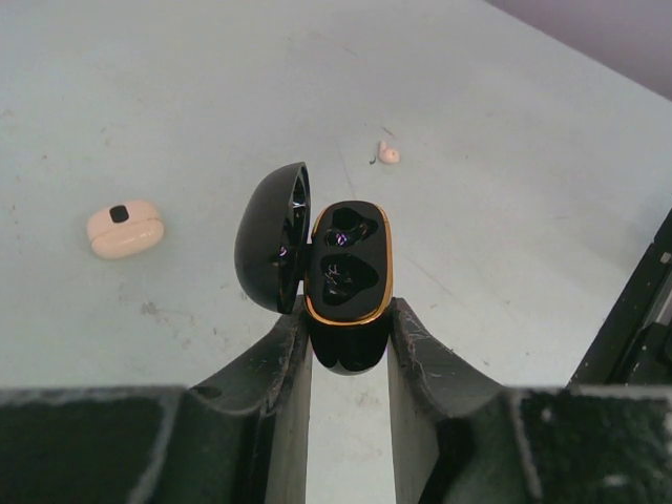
From the camera, point (271, 128) is more distant than point (372, 360) by 33.3 centimeters.
From the camera, point (554, 21) is more distant than point (452, 336) by 27.2 centimeters.
From the camera, point (428, 57) is more distant than point (654, 203) by 10.0 centimeters.
The estimated depth of point (35, 106) from the camera is 44.4 centimeters.
The straight-line distance between point (654, 203) and point (428, 57) is 30.1 centimeters.
